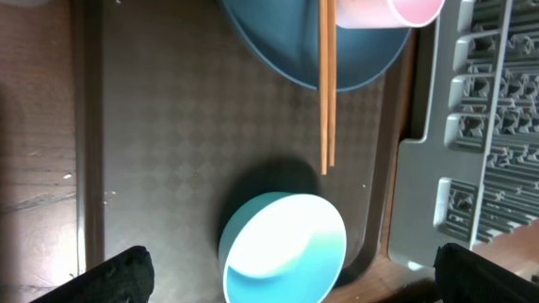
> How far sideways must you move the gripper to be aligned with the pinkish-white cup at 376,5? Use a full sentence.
Measured left/right from the fingertips, the pinkish-white cup at 376,5 sits 6.2 centimeters to the right.
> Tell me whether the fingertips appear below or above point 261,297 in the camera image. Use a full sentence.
The fingertips appear above point 261,297 in the camera image.
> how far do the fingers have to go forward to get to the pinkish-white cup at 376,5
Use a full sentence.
The axial distance from the jaws to the pinkish-white cup at 376,5 is 17.6 centimeters.
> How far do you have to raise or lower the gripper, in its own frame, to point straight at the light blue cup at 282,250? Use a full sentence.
The up/down move of the end effector in its own frame that lines it up with the light blue cup at 282,250 is 15.0 centimeters down.
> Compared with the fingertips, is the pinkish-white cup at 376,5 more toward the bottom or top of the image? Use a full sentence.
The pinkish-white cup at 376,5 is closer to the top edge than the fingertips.
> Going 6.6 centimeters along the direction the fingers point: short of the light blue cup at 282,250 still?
yes
